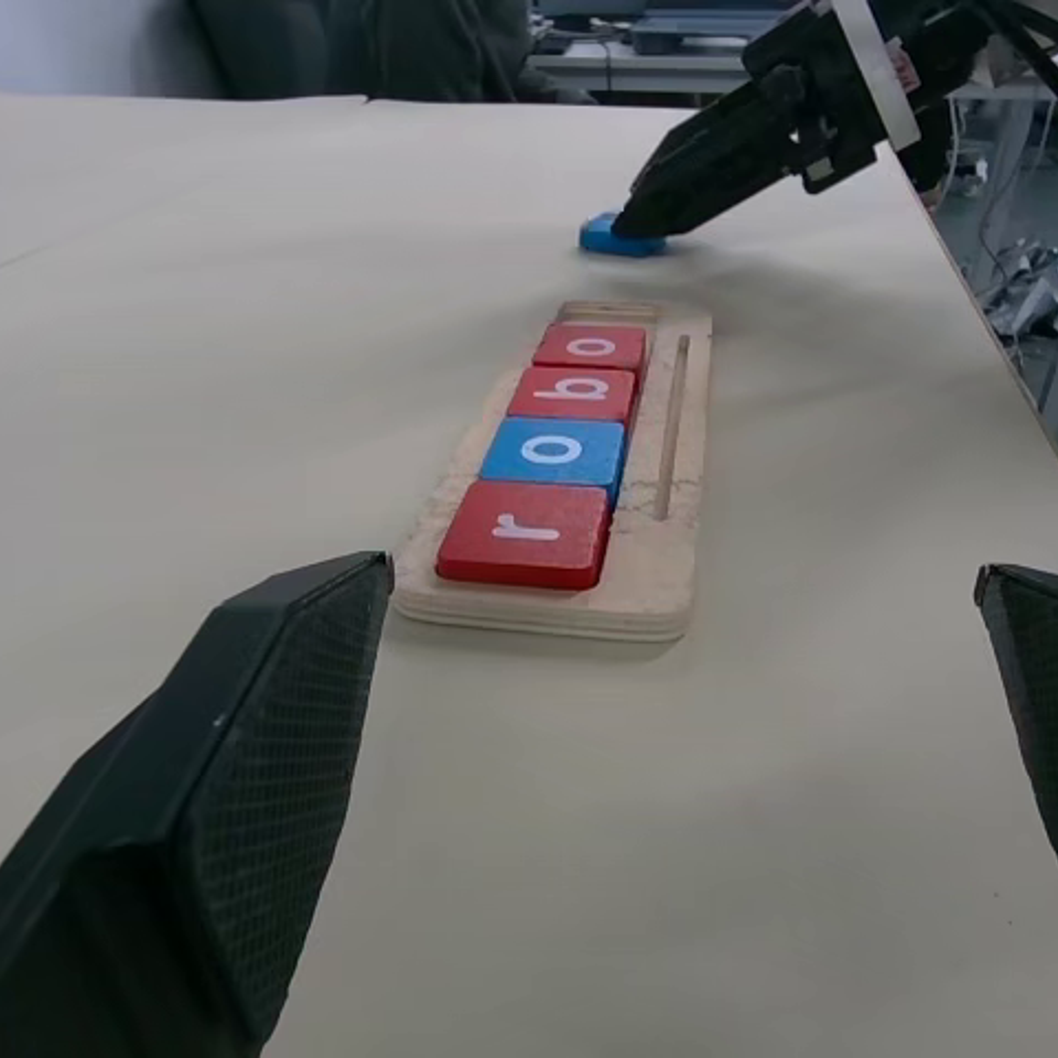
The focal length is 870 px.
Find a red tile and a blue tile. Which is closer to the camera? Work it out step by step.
Red tile: pixel (519, 534), depth ≈ 16.6 cm
Blue tile: pixel (532, 450), depth ≈ 19.3 cm
Comparison: 16.6 < 19.3
Closer: red tile
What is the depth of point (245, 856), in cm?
6.4
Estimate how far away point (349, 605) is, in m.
0.087
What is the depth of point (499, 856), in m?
0.114
